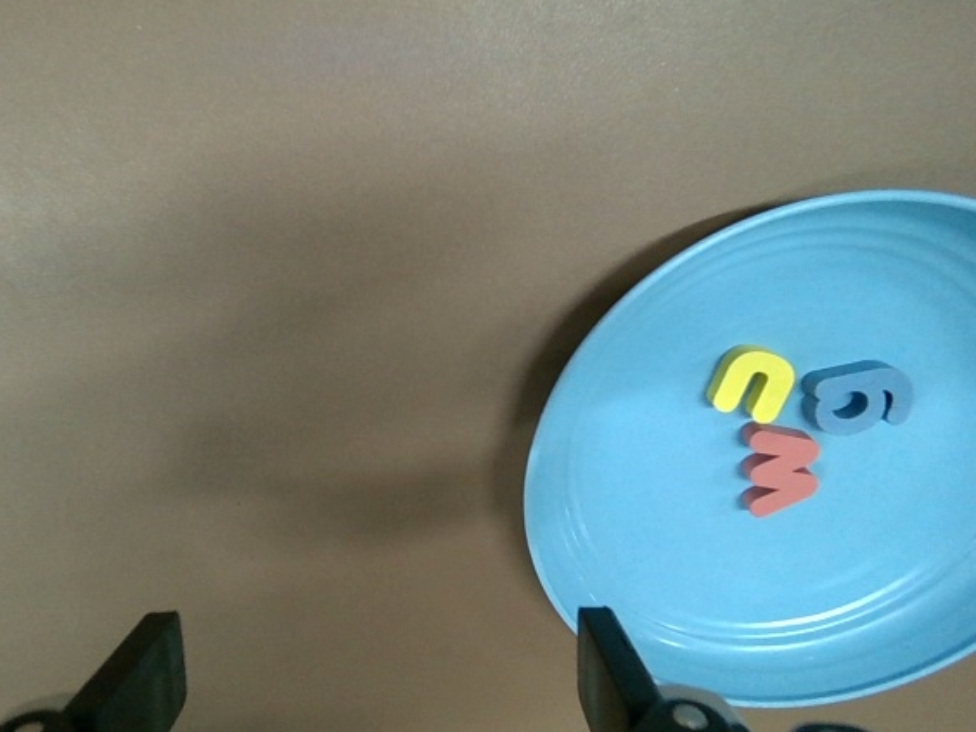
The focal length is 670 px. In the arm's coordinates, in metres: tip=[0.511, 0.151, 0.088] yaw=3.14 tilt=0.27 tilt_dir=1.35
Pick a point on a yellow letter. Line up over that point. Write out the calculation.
Yellow letter: pixel (751, 378)
Spot straight below the gripper: (409, 443)
Gap right in the picture ≈ 0.120 m
Gap up in the picture ≈ 0.028 m
Picture right, in the arm's axes = (cos(yaw), sin(yaw)) = (cos(3.14), sin(3.14)) = (-1.000, 0.002)
Picture up, in the arm's axes = (-sin(yaw), cos(yaw)) = (-0.002, -1.000)
Move = gap right × picture right + gap up × picture up = 0.120 × (-1.000, 0.002) + 0.028 × (-0.002, -1.000) = (-0.120, -0.028) m
Goal = tip + move = (0.511, 0.151) + (-0.120, -0.028) = (0.391, 0.123) m
Length of the move = √((-0.120)² + (-0.028)²) = 0.123 m
Lined up before the move (within 0.02 m)? 0.123 ≥ 0.02, so no
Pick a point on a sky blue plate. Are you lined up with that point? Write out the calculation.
Sky blue plate: pixel (648, 528)
Spot straight below the gripper: (409, 443)
Gap right in the picture ≈ 0.091 m
Gap up in the picture ≈ -0.033 m
Picture right, in the arm's axes = (cos(yaw), sin(yaw)) = (cos(3.14), sin(3.14)) = (-1.000, 0.002)
Picture up, in the arm's axes = (-sin(yaw), cos(yaw)) = (-0.002, -1.000)
Move = gap right × picture right + gap up × picture up = 0.091 × (-1.000, 0.002) + (-0.033) × (-0.002, -1.000) = (-0.091, 0.033) m
Goal = tip + move = (0.511, 0.151) + (-0.091, 0.033) = (0.420, 0.184) m
Length of the move = √((-0.091)² + 0.033²) = 0.097 m
Lined up (within 0.02 m)? 0.097 ≥ 0.02, so no
